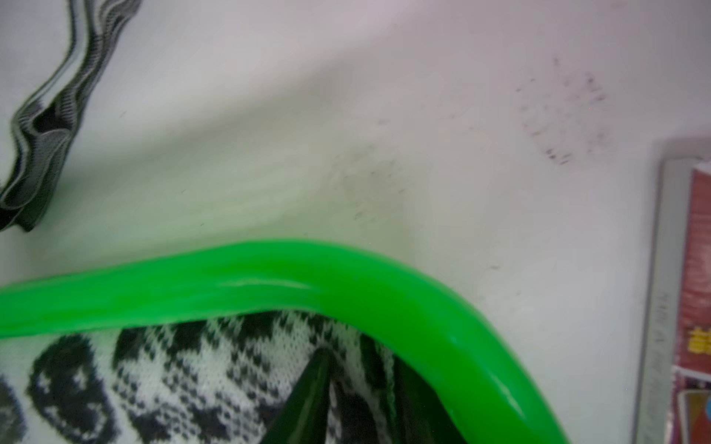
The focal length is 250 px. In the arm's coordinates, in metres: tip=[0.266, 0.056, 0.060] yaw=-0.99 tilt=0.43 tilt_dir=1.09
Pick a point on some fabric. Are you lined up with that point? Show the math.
Fabric: at (60, 396)
Where the gripper would land: (361, 349)
Error right in the image ~ -0.152 m
Error up in the image ~ -0.035 m
Image right, in the arm's axes = (cos(yaw), sin(yaw)) = (cos(-0.99), sin(-0.99)) = (0.549, -0.836)
Image up, in the arm's axes = (-sin(yaw), cos(yaw)) = (0.836, 0.549)
Move = error right * image right + error up * image up = -0.152 * (0.549, -0.836) + (-0.035) * (0.836, 0.549) = (-0.113, 0.108) m
Goal = tip + move = (0.266, 0.056) + (-0.113, 0.108) = (0.153, 0.164) m
Distance to move = sqrt((-0.113)**2 + 0.108**2) = 0.156 m
Lined up (within 0.02 m)? 0.156 >= 0.02, so no
